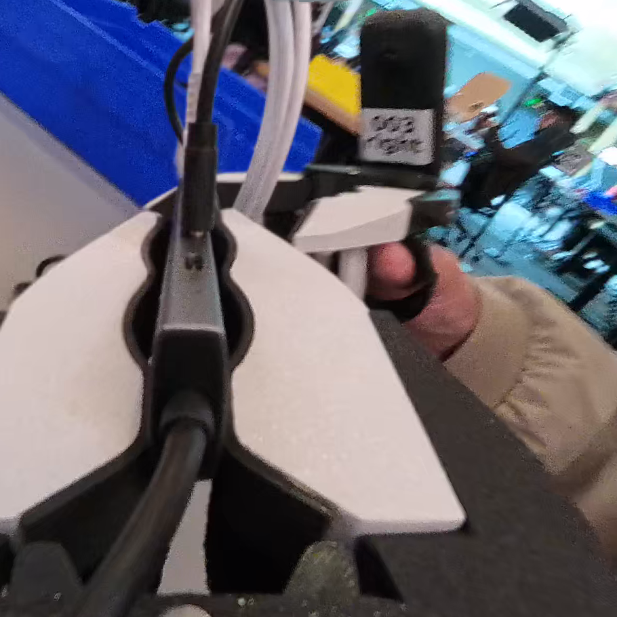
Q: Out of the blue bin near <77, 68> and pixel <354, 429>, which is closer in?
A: pixel <354, 429>
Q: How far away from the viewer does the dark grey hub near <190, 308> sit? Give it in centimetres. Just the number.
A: 7.6
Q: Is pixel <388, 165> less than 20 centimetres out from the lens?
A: Nope.
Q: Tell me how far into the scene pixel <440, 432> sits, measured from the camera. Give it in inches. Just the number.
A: 3.2
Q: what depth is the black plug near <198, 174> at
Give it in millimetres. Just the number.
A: 101
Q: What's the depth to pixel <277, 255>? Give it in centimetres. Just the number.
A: 10.9
